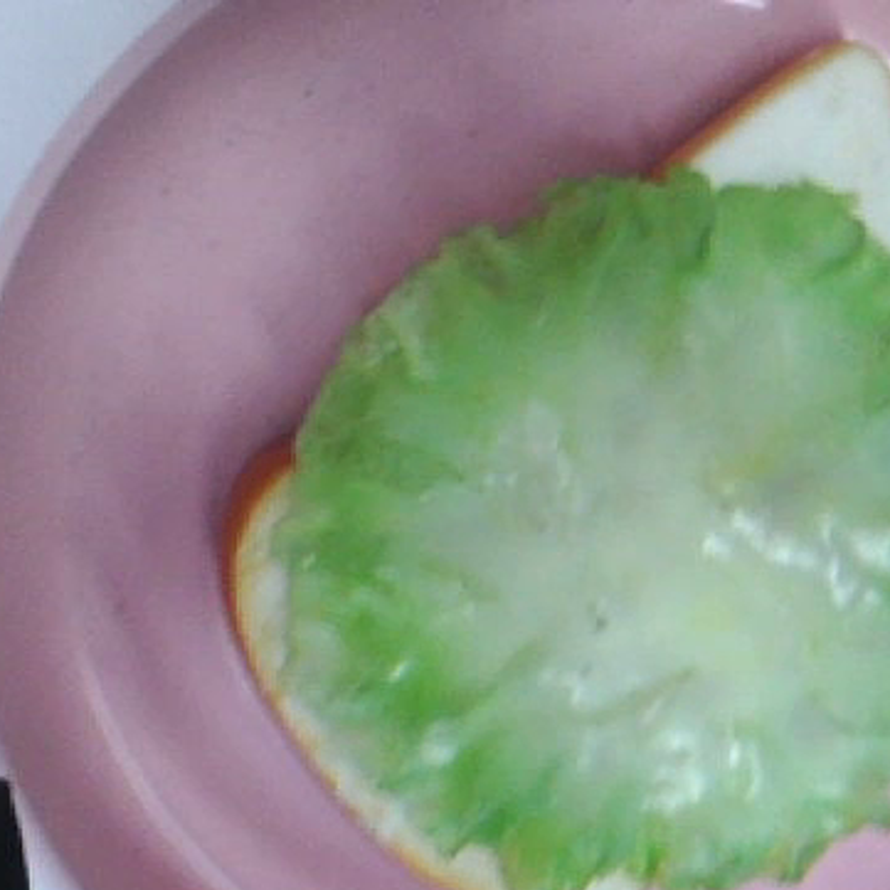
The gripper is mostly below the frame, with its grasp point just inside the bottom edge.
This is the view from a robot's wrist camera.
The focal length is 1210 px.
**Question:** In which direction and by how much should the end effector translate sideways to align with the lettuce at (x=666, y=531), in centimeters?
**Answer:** right 2.3 cm

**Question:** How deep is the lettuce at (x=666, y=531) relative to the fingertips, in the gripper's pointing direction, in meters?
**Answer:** 0.058 m

